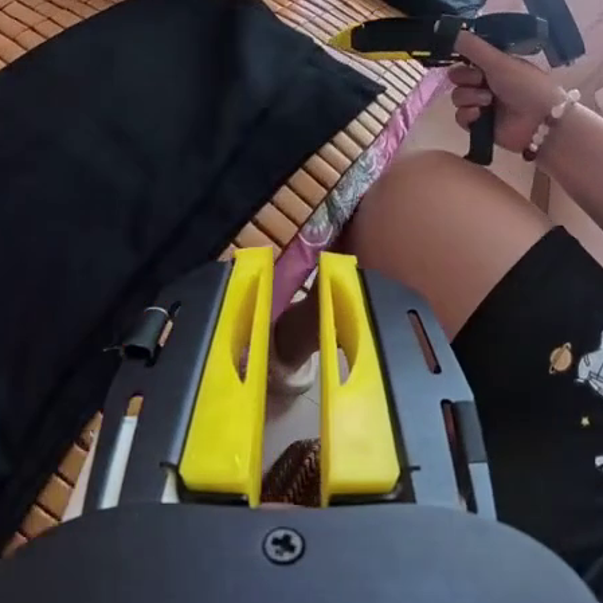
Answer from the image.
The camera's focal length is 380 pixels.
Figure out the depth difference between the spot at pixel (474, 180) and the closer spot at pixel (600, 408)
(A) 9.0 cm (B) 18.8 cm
(A) 9.0 cm

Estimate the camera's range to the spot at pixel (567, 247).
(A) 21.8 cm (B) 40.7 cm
(A) 21.8 cm

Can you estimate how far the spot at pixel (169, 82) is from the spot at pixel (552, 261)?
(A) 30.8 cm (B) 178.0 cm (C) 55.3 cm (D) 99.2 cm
(A) 30.8 cm

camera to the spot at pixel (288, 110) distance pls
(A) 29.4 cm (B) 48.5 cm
(A) 29.4 cm

